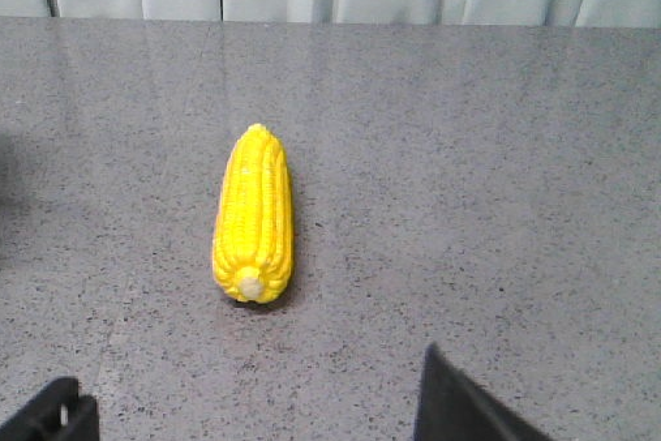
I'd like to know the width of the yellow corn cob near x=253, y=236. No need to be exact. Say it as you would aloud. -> Five centimetres
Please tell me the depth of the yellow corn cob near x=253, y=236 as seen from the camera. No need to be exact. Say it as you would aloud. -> Thirty-eight centimetres
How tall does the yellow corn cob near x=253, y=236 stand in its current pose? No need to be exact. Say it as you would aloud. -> Five centimetres
